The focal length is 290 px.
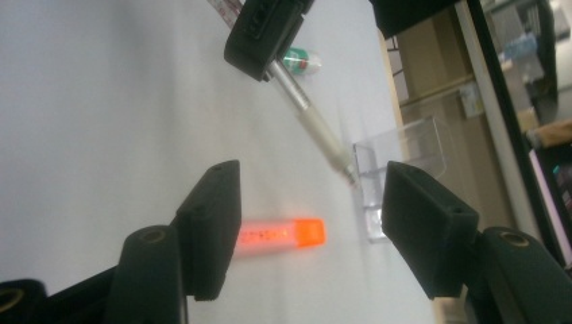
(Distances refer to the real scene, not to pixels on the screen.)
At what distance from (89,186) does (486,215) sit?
1.669 metres

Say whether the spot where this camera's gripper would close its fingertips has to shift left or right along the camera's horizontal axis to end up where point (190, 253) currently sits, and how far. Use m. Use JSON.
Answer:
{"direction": "left", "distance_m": 0.031}

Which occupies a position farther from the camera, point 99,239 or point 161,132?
point 161,132

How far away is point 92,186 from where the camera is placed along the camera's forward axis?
0.152 m

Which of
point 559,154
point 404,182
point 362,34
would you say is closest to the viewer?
point 404,182

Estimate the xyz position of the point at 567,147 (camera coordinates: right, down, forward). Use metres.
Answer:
(1.138, -0.058, 1.178)

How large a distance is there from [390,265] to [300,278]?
177mm

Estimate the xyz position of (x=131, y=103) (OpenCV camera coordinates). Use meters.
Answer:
(-0.094, -0.036, 0.179)

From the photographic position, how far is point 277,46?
0.470ft

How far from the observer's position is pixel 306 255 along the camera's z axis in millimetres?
261

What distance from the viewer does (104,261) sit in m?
0.148

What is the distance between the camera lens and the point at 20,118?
13.8cm

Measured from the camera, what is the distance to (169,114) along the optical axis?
0.196 meters

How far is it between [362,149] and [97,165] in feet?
0.949

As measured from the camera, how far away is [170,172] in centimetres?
18.6

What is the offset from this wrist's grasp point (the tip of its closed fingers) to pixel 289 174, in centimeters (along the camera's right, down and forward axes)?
(-0.5, 0.5, 15.8)

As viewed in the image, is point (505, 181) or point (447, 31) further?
point (447, 31)

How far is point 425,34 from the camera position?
1.588m

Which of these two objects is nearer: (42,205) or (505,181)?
(42,205)

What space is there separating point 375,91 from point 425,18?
957mm

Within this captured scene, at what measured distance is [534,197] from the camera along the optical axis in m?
1.078

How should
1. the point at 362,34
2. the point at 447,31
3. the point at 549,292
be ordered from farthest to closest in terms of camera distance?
the point at 447,31 → the point at 362,34 → the point at 549,292

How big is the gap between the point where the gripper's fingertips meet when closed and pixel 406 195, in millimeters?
39

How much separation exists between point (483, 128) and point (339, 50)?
1318 mm

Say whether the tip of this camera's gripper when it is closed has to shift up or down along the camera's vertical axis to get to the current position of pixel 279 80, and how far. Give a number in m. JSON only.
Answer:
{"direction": "up", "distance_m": 0.051}

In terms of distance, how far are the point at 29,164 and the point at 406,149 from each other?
0.319 m

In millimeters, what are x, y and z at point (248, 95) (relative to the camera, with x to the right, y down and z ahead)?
(-32, -59, 258)
